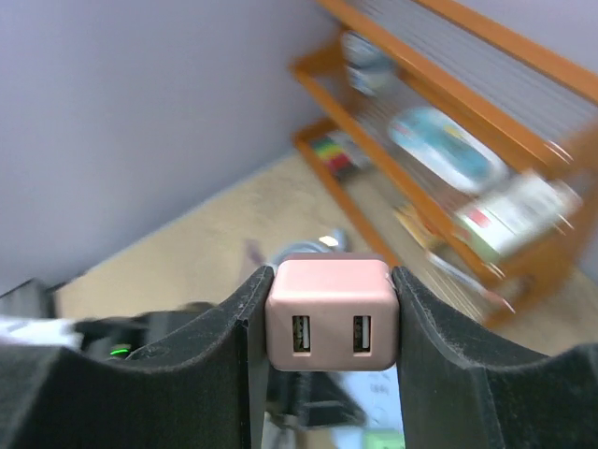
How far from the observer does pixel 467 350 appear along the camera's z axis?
71mm

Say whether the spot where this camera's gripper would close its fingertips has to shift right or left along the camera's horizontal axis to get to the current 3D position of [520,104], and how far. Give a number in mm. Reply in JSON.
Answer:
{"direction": "right", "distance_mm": 179}

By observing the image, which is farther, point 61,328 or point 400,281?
point 61,328

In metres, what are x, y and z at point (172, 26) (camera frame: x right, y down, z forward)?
(-0.178, -0.280, 0.595)

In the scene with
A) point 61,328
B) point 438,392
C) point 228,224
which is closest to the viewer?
point 438,392

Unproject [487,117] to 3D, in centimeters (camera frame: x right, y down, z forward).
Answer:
(15.4, -8.8, 32.0)

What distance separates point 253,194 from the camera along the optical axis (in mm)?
764

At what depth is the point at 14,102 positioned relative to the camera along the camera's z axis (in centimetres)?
57.8

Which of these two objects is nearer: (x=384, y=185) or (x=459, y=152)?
(x=459, y=152)

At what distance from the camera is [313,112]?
797mm

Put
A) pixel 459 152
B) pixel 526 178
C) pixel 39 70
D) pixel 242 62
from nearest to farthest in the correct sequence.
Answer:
pixel 526 178, pixel 459 152, pixel 39 70, pixel 242 62

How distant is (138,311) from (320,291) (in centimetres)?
63.3

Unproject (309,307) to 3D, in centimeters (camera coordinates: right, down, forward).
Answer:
(0.3, 2.4, 11.7)

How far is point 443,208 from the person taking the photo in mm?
446

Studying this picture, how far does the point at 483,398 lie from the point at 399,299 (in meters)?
0.066

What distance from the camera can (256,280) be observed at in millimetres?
127

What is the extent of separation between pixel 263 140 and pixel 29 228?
1.377 ft

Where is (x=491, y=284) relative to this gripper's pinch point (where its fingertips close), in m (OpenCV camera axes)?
(0.177, 0.042, 0.233)

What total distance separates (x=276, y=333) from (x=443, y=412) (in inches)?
2.34

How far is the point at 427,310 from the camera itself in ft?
0.317

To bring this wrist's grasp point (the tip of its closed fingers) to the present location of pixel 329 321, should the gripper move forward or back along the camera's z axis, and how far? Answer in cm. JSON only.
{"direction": "back", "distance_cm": 3.2}

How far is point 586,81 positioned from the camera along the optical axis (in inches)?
12.24

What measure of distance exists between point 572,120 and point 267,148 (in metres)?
0.578

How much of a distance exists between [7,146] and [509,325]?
729 millimetres

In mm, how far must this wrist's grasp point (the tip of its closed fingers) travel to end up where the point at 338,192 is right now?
535

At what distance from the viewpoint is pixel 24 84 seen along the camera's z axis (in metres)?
0.569

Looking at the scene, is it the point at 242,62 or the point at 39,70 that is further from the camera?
the point at 242,62
